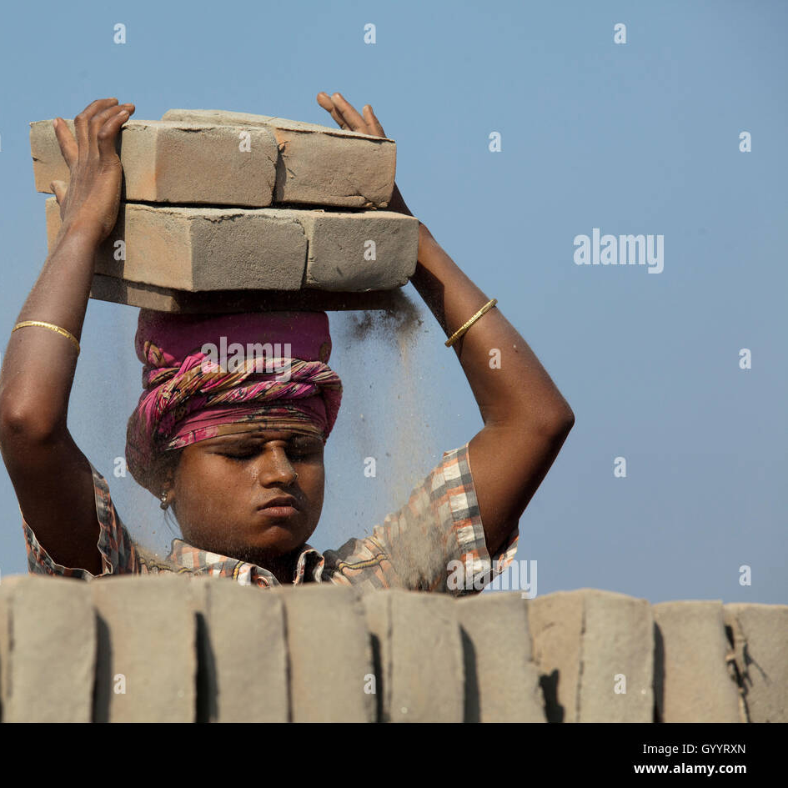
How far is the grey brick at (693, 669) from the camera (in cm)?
282.0
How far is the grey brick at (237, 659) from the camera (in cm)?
241.0
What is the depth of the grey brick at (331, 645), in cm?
245.5
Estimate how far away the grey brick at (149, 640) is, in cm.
235.0
